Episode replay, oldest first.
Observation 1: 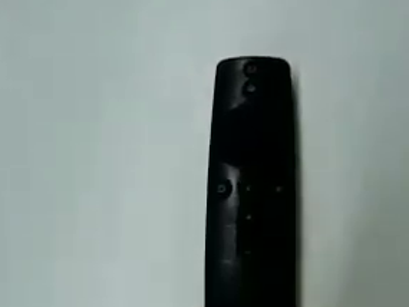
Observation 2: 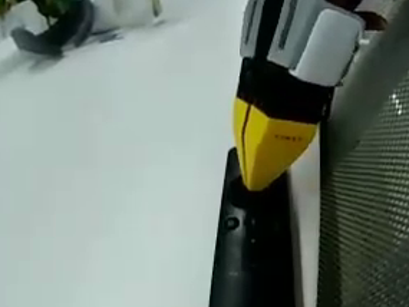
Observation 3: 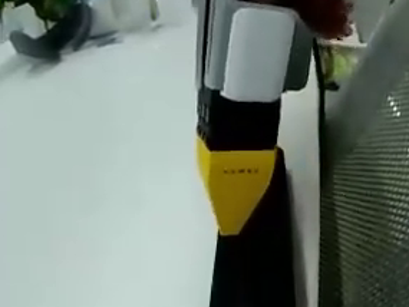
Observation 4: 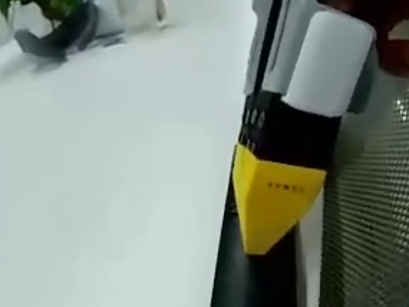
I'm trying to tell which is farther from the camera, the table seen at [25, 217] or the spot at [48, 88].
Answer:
The spot at [48, 88].
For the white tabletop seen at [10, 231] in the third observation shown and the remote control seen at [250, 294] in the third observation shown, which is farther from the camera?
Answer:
The white tabletop.
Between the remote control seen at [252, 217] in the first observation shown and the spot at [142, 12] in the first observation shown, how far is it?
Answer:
About 16.0 centimeters.
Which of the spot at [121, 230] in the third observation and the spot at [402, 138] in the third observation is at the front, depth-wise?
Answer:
The spot at [402, 138] in the third observation.
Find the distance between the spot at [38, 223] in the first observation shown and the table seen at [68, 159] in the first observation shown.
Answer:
About 4.2 centimeters.
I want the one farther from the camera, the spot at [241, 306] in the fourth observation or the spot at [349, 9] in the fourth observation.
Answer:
The spot at [241, 306] in the fourth observation.
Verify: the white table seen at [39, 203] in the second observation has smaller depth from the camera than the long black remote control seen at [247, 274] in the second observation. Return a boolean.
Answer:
False
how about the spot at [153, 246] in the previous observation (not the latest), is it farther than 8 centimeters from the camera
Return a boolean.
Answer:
True
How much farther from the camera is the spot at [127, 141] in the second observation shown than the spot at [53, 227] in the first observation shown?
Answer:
9.4 centimeters.
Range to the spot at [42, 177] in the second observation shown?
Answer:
About 22.7 centimeters.
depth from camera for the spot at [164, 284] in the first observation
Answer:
About 13.4 centimeters.
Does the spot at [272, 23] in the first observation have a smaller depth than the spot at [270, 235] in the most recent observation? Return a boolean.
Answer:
False
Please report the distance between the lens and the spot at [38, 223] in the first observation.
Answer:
About 15.9 centimeters.
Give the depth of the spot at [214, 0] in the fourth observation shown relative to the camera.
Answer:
About 81.3 centimeters.
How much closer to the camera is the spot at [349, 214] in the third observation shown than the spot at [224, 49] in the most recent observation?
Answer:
25.8 centimeters.
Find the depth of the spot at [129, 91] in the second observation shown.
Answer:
About 32.7 centimeters.
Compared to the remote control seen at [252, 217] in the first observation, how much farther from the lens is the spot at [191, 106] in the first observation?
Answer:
About 4.6 centimeters.
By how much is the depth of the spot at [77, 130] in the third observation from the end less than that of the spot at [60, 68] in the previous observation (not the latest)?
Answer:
18.6 centimeters.
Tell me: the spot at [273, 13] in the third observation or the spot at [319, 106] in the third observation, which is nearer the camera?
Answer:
The spot at [273, 13] in the third observation.
